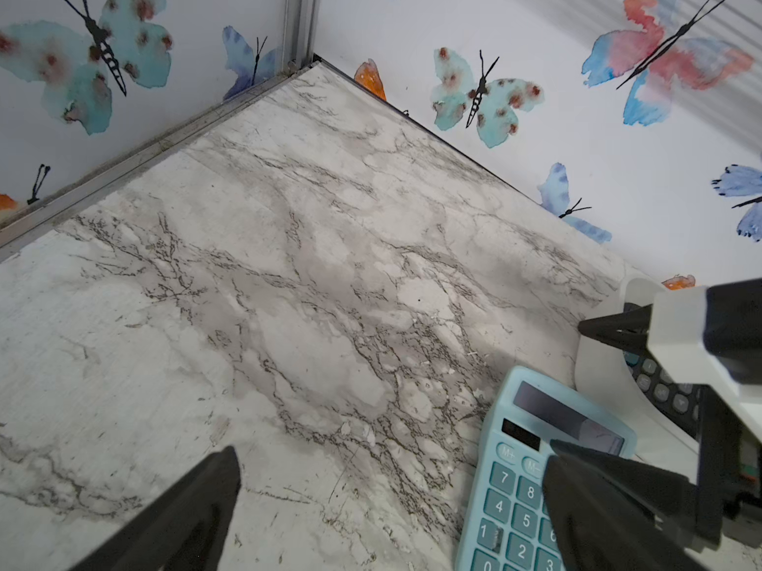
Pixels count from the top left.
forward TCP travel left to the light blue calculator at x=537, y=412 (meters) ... 0.122
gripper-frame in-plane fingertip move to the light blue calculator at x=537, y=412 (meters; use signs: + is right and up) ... 0.114, -0.111
